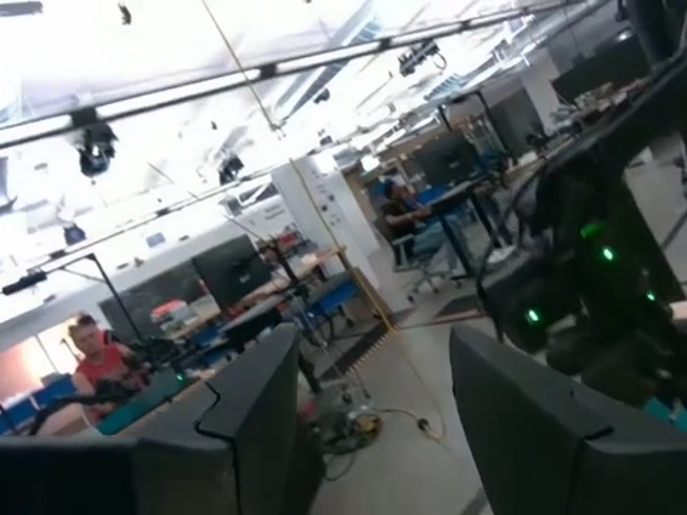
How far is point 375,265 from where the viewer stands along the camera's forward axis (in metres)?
5.471

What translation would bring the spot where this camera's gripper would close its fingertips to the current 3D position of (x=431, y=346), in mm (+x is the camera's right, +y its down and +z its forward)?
(676, 680, 3525)

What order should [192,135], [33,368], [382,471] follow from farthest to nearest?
[192,135] → [33,368] → [382,471]

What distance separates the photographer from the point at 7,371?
137.87 inches

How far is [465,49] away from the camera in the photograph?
519.5 cm

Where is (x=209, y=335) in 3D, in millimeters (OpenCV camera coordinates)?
(-1005, 584, 3443)

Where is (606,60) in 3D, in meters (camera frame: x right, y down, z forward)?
(2.799, -2.100, 4.988)

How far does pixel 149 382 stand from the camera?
2881 mm

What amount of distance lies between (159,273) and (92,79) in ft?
6.863

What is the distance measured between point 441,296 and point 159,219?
299.1cm

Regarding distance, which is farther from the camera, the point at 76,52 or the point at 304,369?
the point at 304,369

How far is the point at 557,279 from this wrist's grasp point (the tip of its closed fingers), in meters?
0.351

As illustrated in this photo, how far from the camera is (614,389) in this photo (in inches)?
15.28

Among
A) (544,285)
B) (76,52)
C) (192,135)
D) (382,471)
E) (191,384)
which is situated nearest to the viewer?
(544,285)

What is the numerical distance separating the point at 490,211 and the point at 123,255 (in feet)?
12.058

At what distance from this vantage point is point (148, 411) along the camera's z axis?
247.2 cm

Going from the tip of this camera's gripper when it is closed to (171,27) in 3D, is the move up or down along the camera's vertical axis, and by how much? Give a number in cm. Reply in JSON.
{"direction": "up", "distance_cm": 158.7}

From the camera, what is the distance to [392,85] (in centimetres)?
533.7

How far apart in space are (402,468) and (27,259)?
3.714 metres

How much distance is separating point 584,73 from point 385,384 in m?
4.052

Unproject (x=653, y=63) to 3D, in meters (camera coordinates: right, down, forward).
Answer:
(0.618, -0.387, 0.934)

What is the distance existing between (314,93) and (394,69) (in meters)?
0.949

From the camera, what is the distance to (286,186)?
17.460 ft

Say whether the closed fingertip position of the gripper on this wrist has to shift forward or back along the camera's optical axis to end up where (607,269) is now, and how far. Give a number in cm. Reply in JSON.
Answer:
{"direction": "forward", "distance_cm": 28.9}

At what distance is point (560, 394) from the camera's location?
0.071m

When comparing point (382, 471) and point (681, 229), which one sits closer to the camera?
point (382, 471)

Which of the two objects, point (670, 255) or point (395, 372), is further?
point (395, 372)
